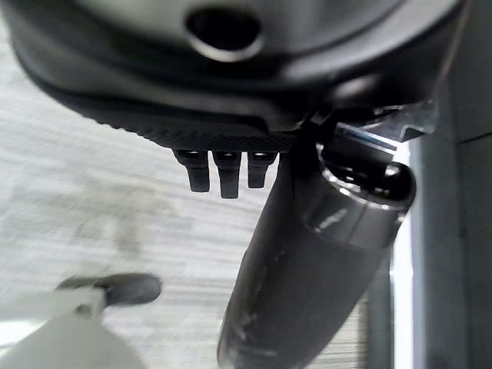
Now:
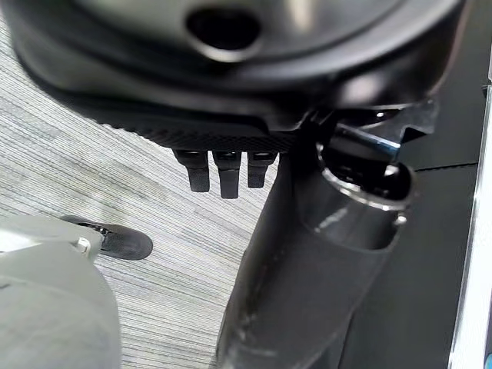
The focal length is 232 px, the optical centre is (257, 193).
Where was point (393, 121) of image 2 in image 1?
on the gripper
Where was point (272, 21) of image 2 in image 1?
on the gripper
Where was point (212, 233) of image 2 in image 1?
hidden
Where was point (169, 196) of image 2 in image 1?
hidden
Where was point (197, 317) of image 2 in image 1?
hidden
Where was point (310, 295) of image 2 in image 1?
on the gripper
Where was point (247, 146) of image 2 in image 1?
on the gripper
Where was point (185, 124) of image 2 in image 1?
on the gripper
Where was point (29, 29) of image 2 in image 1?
on the gripper
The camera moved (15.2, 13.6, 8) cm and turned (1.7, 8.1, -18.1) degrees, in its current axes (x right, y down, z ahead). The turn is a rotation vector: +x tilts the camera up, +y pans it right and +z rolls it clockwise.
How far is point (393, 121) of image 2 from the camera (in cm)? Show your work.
Same point in image 1: it moves with the camera, so can't triangulate
Estimated depth ~ 6.3 cm
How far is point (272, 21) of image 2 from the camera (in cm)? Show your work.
Same point in image 1: it moves with the camera, so can't triangulate
Estimated depth ~ 4.4 cm
